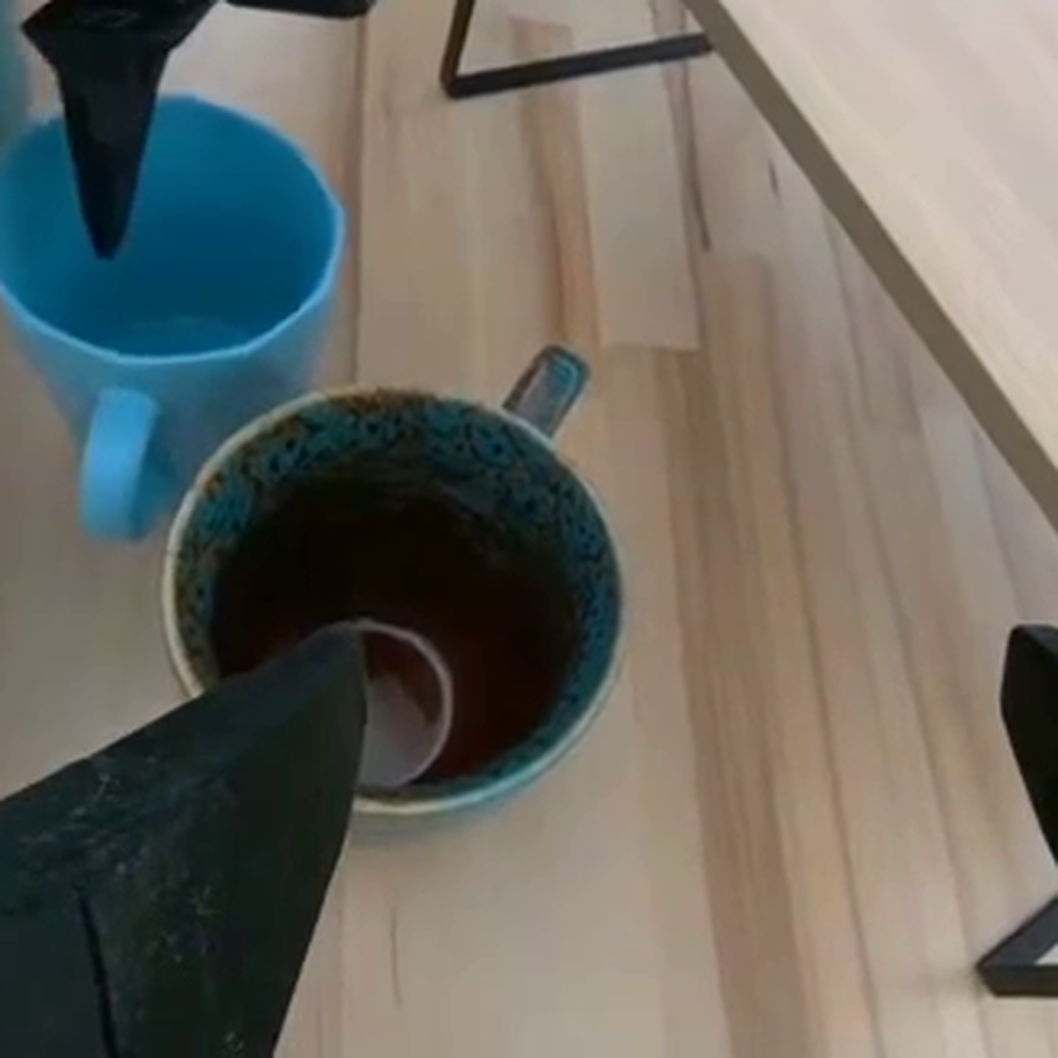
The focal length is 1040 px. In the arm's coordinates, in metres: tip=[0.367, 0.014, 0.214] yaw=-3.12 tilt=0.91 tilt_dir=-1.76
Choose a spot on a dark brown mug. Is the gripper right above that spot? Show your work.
Dark brown mug: pixel (397, 596)
Spot straight below the gripper: (429, 923)
Offset right in the picture ≈ -0.021 m
Offset up in the picture ≈ 0.087 m
Picture right, in the arm's axes = (cos(yaw), sin(yaw)) = (cos(-3.12), sin(-3.12)) = (-1.000, -0.022)
Picture up, in the arm's axes = (-sin(yaw), cos(yaw)) = (0.022, -1.000)
Move = offset right · picture right + offset up · picture up = -0.021 · (-1.000, -0.022) + 0.087 · (0.022, -1.000) = (0.023, -0.087) m
Goal = tip + move = (0.367, 0.014) + (0.023, -0.087) = (0.390, -0.073) m
Distance to move = √(0.023² + (-0.087)²) = 0.090 m
Lined up (within 0.02 m)? 0.090 ≥ 0.02, so no
